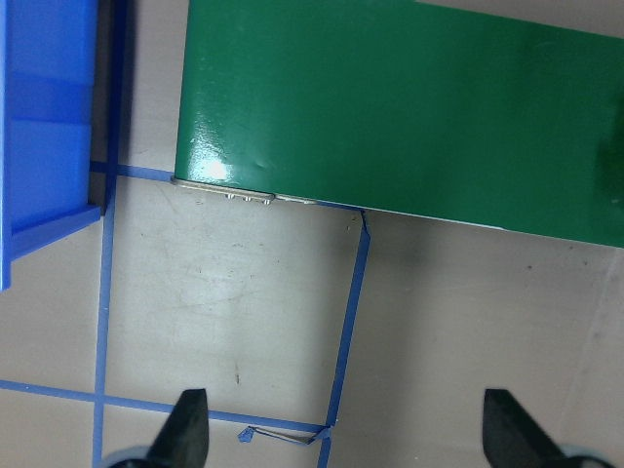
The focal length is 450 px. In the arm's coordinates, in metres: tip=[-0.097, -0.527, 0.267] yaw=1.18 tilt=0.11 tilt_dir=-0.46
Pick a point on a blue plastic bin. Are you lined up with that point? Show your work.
Blue plastic bin: pixel (46, 34)
Going straight down, the gripper lands at: (329, 233)
Gap right in the picture ~ -0.199 m
Gap up in the picture ~ 0.162 m
Picture right, in the arm's axes = (cos(yaw), sin(yaw)) = (cos(1.18), sin(1.18)) = (0.381, 0.925)
Picture up, in the arm's axes = (-sin(yaw), cos(yaw)) = (-0.925, 0.381)
Move = gap right * picture right + gap up * picture up = -0.199 * (0.381, 0.925) + 0.162 * (-0.925, 0.381) = (-0.226, -0.122) m
New position = tip + move = (-0.097, -0.527) + (-0.226, -0.122) = (-0.323, -0.649) m
Distance to move = sqrt((-0.226)**2 + (-0.122)**2) = 0.257 m
Lined up (within 0.02 m)? 0.257 >= 0.02, so no
